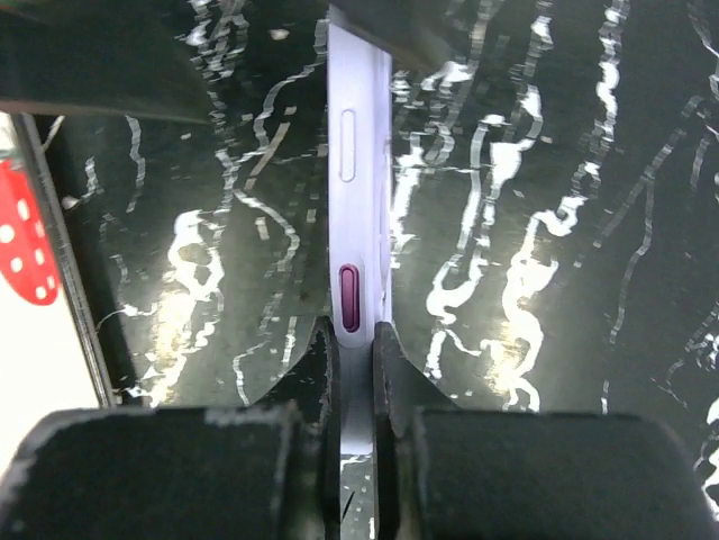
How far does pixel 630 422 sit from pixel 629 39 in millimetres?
243

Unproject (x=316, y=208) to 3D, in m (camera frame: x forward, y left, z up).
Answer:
(0.214, 0.023, 0.032)

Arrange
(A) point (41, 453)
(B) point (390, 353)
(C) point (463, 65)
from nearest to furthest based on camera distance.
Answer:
1. (A) point (41, 453)
2. (B) point (390, 353)
3. (C) point (463, 65)

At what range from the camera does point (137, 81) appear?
0.131m

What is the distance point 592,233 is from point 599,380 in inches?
3.24

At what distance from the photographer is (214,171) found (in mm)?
208

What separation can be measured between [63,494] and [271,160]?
0.634 feet

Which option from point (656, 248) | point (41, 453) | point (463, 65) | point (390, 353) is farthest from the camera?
point (656, 248)

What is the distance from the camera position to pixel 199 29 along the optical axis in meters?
0.197

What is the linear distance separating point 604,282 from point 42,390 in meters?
0.293

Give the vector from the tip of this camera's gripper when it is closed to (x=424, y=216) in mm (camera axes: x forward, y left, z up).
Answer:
(70, -32, 48)

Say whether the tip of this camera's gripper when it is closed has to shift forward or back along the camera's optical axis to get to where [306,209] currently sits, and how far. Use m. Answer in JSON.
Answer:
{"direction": "forward", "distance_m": 0.065}

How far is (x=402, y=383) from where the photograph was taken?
0.301 ft

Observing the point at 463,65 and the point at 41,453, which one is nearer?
the point at 41,453

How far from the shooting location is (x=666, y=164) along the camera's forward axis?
223mm

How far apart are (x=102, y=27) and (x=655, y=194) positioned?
248mm

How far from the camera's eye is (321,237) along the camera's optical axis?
217mm

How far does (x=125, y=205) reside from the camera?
20.8cm

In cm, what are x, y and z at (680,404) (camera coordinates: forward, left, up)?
(24.8, -18.0, -7.4)

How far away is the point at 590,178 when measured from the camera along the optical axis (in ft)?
0.727

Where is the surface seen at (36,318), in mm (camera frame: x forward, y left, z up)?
(211, 158, -21)

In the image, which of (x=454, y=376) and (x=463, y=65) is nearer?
(x=463, y=65)

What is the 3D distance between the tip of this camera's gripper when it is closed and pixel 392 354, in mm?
39

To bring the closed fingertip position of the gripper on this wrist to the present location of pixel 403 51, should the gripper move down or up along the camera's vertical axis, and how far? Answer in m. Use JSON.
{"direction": "up", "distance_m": 0.065}

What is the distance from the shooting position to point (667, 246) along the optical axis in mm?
231

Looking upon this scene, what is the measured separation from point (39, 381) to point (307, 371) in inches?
7.49
